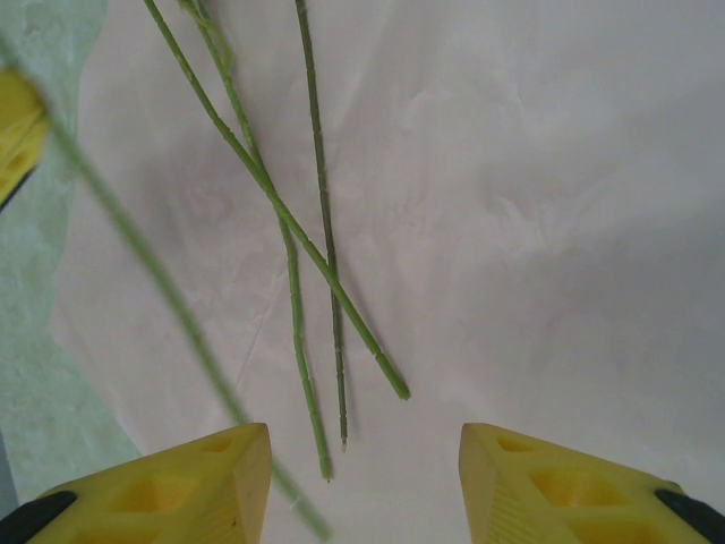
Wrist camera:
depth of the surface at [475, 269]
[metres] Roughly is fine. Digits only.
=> 0.22
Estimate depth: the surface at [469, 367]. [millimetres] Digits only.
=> 229
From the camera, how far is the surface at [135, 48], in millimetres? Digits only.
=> 346
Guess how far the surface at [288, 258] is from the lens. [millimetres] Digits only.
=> 284
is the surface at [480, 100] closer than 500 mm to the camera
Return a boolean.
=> True
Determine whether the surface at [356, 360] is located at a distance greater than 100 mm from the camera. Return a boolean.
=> True
